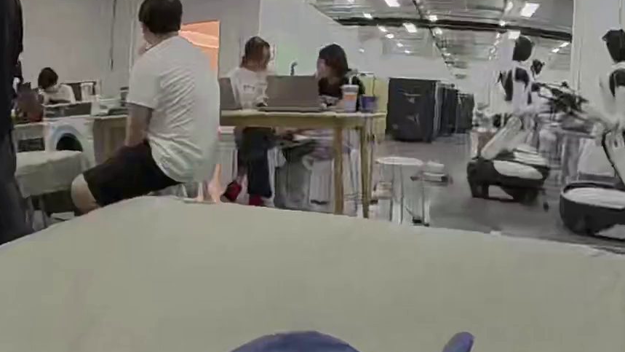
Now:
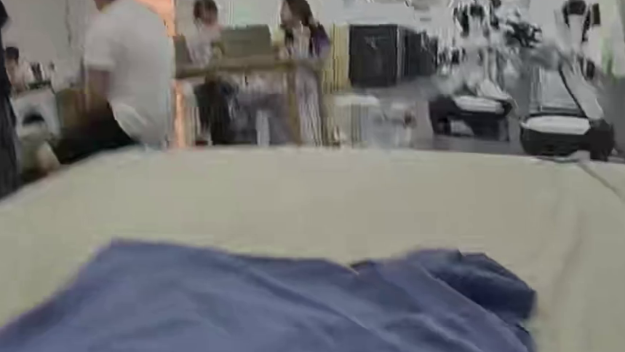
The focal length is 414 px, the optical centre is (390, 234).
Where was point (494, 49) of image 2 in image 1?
[535, 115]
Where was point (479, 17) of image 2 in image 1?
[523, 82]
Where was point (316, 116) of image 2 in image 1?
[357, 172]
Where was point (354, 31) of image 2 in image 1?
[393, 84]
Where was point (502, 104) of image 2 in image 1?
[540, 170]
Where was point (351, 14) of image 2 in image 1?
[390, 67]
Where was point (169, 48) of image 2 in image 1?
[216, 91]
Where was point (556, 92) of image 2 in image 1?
[598, 163]
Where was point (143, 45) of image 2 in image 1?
[190, 86]
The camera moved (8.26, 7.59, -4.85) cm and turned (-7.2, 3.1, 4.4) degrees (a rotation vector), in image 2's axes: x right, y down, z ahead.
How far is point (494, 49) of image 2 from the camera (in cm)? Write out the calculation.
In image 1: (535, 115)
Lens distortion: too large to triangulate
Depth ≈ 342.8 cm
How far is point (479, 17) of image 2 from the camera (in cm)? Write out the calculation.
In image 1: (523, 82)
Lens distortion: too large to triangulate
Depth ≈ 331.5 cm
